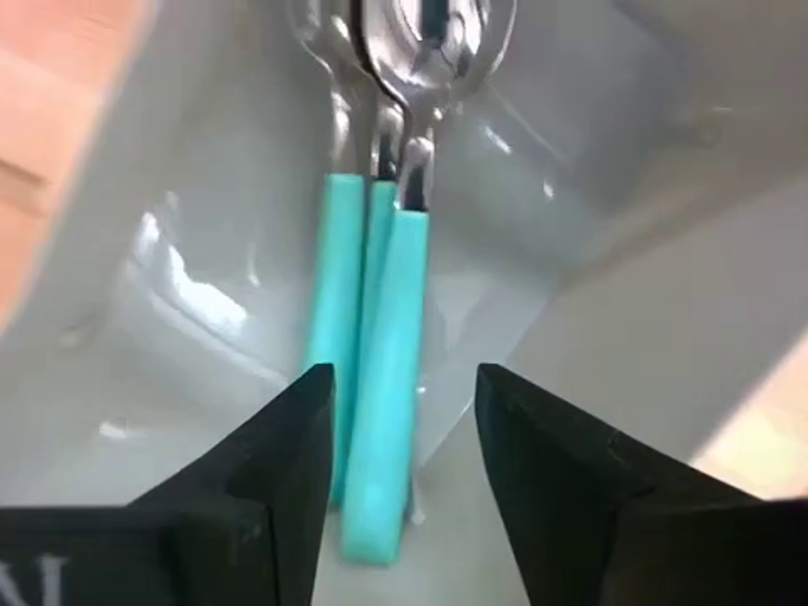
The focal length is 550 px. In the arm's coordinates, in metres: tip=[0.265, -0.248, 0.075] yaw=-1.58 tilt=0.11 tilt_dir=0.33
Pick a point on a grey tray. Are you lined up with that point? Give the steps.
Grey tray: pixel (152, 303)
Going straight down, the gripper lands at: (408, 321)
Error right in the image ≈ -0.084 m
Error up in the image ≈ -0.003 m
Image right, in the arm's axes = (cos(yaw), sin(yaw)) = (cos(-1.58), sin(-1.58)) = (-0.009, -1.000)
Image up, in the arm's axes = (-sin(yaw), cos(yaw)) = (1.000, -0.009)
Move = error right × image right + error up × image up = -0.084 × (-0.009, -1.000) + (-0.003) × (1.000, -0.009) = (-0.002, 0.084) m
Goal = tip + move = (0.265, -0.248) + (-0.002, 0.084) = (0.263, -0.164) m
Length of the move = √((-0.002)² + 0.084²) = 0.084 m
Lined up (within 0.02 m)? 0.084 ≥ 0.02, so no
